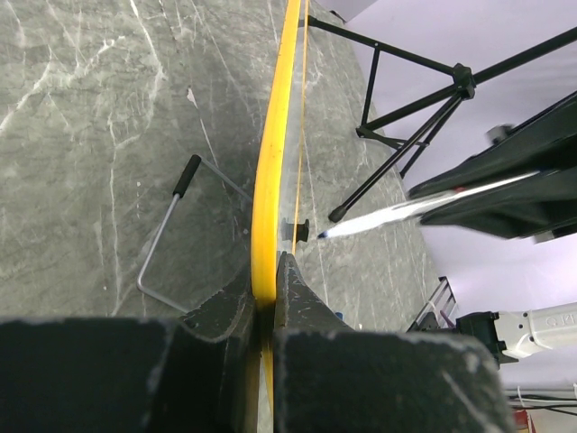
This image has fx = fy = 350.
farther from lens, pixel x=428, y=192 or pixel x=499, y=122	pixel x=499, y=122
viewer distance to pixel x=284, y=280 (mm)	109
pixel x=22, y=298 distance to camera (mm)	221
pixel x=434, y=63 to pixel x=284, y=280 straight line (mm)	618
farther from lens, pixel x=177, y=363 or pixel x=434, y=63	pixel x=434, y=63
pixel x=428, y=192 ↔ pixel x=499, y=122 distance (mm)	723
